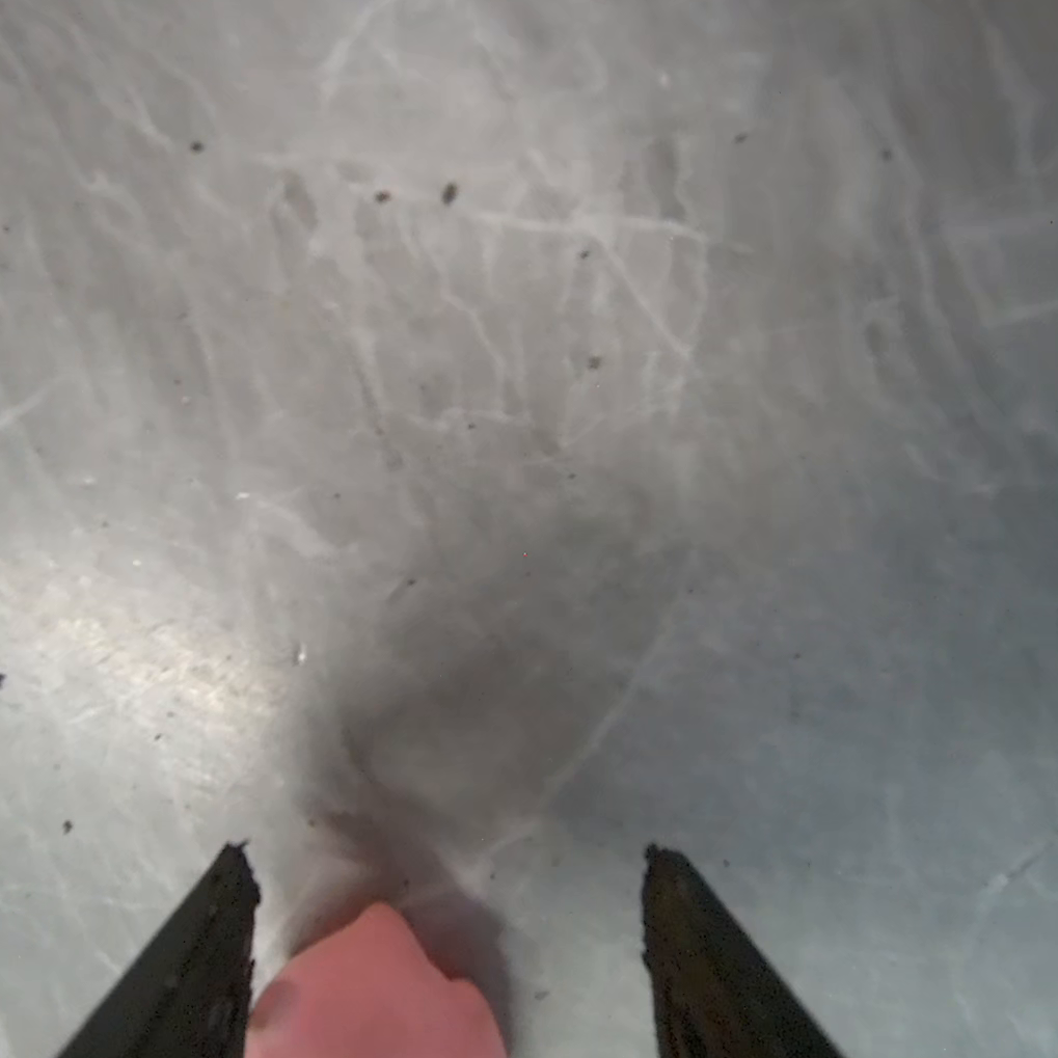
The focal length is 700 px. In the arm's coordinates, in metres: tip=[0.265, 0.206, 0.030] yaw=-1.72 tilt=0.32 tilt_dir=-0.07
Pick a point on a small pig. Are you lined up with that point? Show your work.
Small pig: at (378, 1029)
Going straight down, the gripper lands at: (445, 807)
Error right in the image ≈ -0.010 m
Error up in the image ≈ -0.024 m
Image right, in the arm's axes = (cos(yaw), sin(yaw)) = (cos(-1.72), sin(-1.72)) = (-0.149, -0.989)
Image up, in the arm's axes = (-sin(yaw), cos(yaw)) = (0.989, -0.149)
Move = error right × image right + error up × image up = -0.010 × (-0.149, -0.989) + (-0.024) × (0.989, -0.149) = (-0.022, 0.013) m
Goal = tip + move = (0.265, 0.206) + (-0.022, 0.013) = (0.243, 0.219) m
Length of the move = √((-0.022)² + 0.013²) = 0.026 m
Lined up (within 0.02 m)? 0.026 ≥ 0.02, so no
